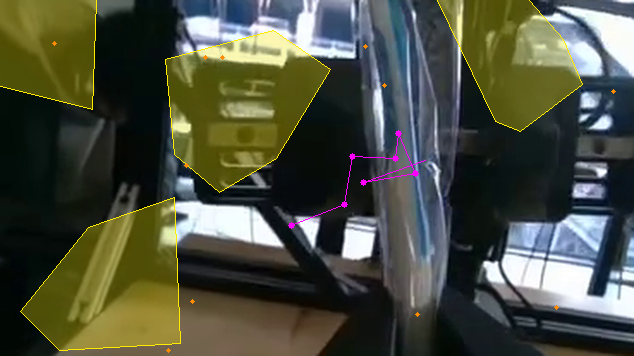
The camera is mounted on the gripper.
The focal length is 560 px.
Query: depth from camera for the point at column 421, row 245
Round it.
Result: about 10 cm
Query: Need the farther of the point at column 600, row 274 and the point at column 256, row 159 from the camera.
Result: the point at column 600, row 274
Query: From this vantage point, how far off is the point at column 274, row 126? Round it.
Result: about 22 cm
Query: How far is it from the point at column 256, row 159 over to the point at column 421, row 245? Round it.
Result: about 13 cm
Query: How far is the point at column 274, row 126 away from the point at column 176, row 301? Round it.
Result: about 42 cm
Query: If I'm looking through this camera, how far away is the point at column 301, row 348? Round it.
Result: about 53 cm
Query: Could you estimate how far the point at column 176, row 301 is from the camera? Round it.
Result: about 59 cm
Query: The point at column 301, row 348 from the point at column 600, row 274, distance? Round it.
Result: about 257 cm
